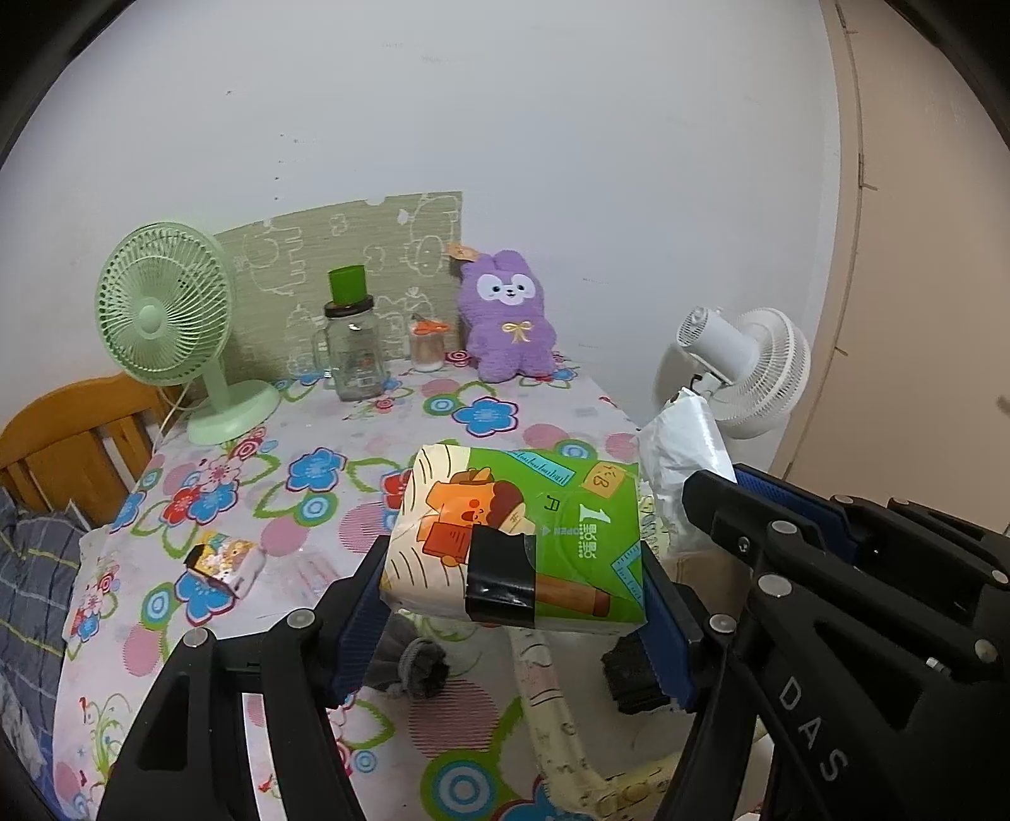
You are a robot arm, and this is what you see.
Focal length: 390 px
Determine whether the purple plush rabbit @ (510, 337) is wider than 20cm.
No.
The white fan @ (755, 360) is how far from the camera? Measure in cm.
It's roughly 63.2cm from the lens.
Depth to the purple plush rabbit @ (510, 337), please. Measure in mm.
Looks like 546mm.
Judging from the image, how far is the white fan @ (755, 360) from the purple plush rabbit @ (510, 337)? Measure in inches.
Around 19.0in, point to point.
